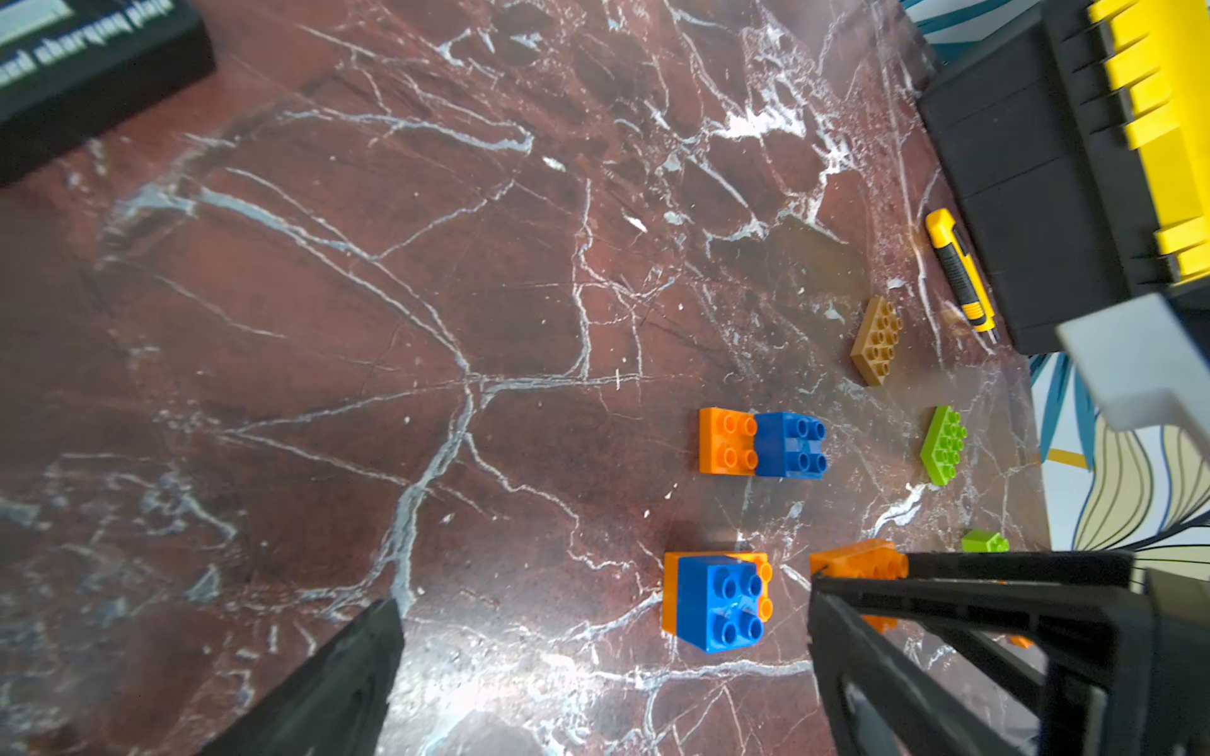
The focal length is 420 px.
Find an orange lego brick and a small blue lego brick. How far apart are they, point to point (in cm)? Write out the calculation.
Orange lego brick: at (728, 429), depth ≈ 21.9 cm
Small blue lego brick: at (791, 434), depth ≈ 21.8 cm
Gap across the image ≈ 3.2 cm
Depth gap = 21.9 − 21.8 = 0.1 cm
Total distance = √(gap across the image² + depth gap²) = √(3.2² + 0.1²) = 3.2 cm
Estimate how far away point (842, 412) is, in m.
0.30
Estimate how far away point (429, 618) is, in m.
0.14
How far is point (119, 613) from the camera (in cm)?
10.8
